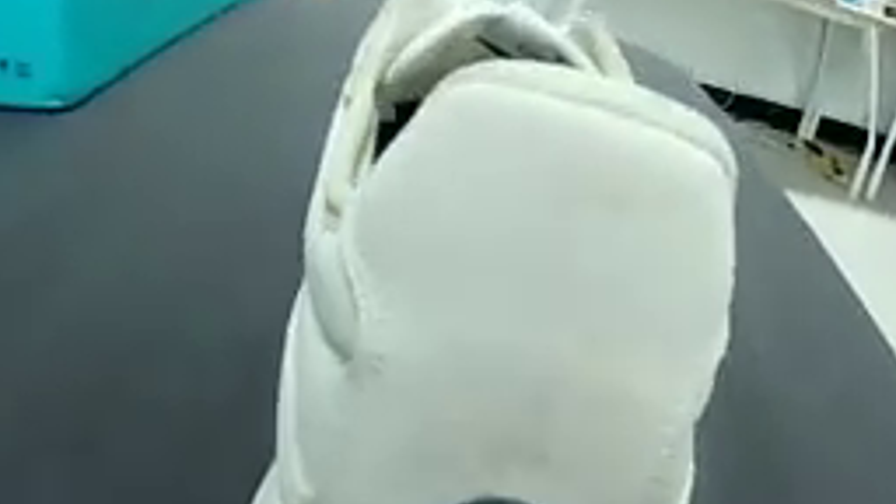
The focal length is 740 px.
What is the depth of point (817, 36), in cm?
298.0
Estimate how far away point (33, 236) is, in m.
0.244
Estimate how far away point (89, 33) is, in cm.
34.1
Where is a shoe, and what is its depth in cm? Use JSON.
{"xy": [509, 330], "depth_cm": 8.9}
